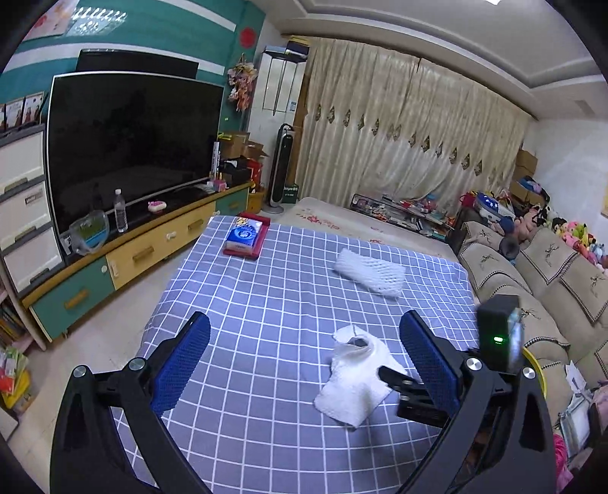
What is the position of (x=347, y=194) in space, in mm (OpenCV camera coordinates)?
(574, -716, 2885)

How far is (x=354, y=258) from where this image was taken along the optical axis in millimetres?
459

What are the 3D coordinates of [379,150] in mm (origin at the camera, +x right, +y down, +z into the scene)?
(946, -1225, 2565)

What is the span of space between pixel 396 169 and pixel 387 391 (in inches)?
112.69

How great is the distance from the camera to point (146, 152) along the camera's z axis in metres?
1.180

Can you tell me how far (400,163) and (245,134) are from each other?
184.2 cm

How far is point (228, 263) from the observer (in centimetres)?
40.5

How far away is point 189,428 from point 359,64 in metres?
3.196

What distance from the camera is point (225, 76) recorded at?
1.743m

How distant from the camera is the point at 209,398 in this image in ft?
0.646

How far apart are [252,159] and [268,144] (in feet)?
1.021

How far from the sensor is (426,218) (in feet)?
7.864

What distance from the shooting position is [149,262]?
1204 millimetres

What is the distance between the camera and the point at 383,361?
0.272 meters

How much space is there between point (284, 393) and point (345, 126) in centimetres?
288.5

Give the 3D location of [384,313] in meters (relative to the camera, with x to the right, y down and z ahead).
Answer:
(0.141, 0.108, 0.373)

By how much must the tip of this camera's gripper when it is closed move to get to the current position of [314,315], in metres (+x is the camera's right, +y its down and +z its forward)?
(0.019, 0.062, 0.211)

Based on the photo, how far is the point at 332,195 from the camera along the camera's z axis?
292.7 cm

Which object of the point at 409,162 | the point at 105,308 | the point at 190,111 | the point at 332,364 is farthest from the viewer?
the point at 409,162

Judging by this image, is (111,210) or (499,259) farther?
(499,259)

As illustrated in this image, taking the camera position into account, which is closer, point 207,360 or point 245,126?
point 207,360

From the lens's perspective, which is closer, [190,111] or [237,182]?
[190,111]

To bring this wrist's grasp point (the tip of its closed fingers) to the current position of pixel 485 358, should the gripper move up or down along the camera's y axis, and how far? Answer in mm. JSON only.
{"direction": "down", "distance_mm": 50}

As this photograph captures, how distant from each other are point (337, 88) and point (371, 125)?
0.628 metres

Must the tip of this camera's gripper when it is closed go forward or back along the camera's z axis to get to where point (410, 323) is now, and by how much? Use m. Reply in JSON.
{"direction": "back", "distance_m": 0.035}

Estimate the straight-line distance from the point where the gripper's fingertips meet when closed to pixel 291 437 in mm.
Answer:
160

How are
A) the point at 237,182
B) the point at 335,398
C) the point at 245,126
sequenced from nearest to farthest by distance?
the point at 335,398, the point at 237,182, the point at 245,126
